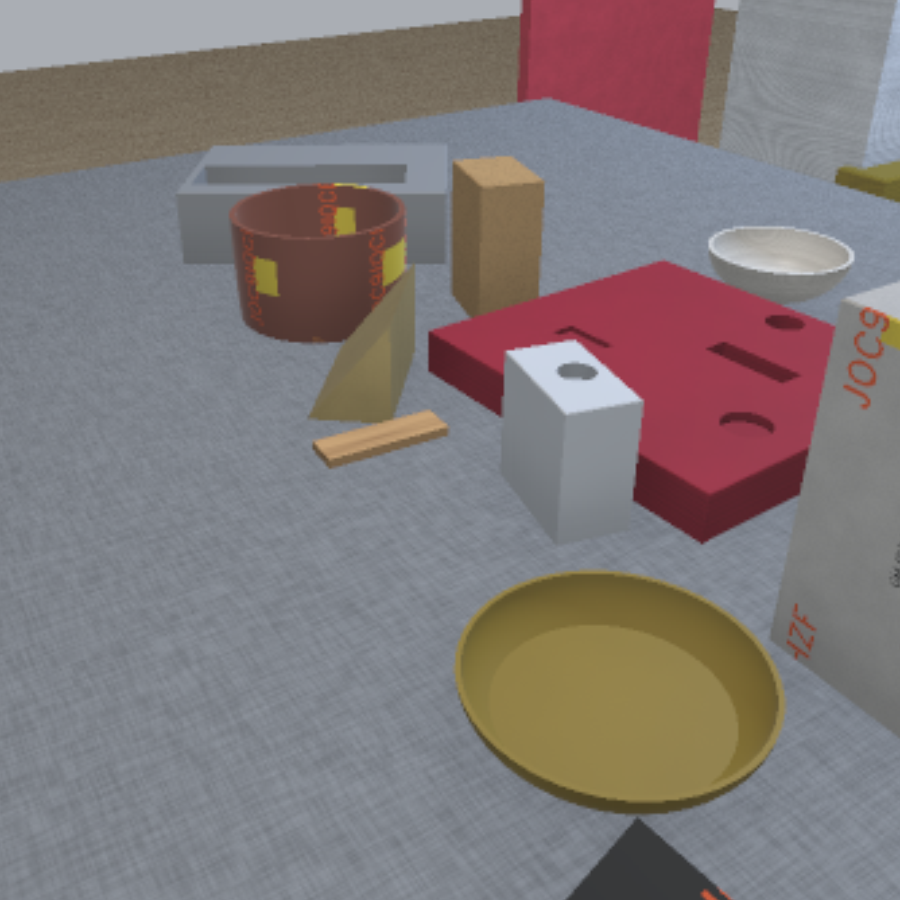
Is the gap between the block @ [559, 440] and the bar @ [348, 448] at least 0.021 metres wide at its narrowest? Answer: yes
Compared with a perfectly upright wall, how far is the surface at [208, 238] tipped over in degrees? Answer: 0°
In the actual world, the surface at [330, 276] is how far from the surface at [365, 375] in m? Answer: 0.104 metres
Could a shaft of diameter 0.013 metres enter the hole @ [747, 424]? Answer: yes
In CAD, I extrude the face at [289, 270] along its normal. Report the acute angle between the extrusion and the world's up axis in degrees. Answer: 89°
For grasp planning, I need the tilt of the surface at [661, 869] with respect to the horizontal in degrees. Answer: 27°
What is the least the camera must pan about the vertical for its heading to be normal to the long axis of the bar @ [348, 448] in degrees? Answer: 30°
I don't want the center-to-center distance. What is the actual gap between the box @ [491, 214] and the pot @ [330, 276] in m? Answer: 0.033 metres
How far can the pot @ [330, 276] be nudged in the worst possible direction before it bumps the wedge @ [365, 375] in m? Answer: 0.007 metres
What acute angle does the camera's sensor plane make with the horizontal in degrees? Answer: 59°
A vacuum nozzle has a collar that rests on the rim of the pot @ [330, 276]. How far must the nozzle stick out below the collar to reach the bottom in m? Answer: 0.064 metres
